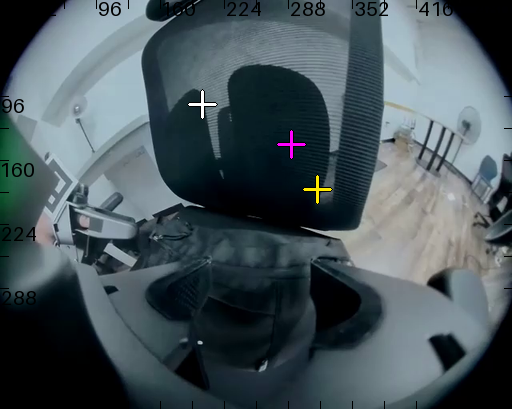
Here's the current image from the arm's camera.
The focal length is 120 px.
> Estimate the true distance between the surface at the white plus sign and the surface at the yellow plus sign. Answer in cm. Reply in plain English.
The distance is about 22.6 centimeters.
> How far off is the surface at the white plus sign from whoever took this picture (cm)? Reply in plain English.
About 15.1 centimeters from the camera.
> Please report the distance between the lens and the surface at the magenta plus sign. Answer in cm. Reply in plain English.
The depth is 14.9 centimeters.
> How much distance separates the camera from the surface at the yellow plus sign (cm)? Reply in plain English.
Roughly 17.3 centimeters from the viewpoint.
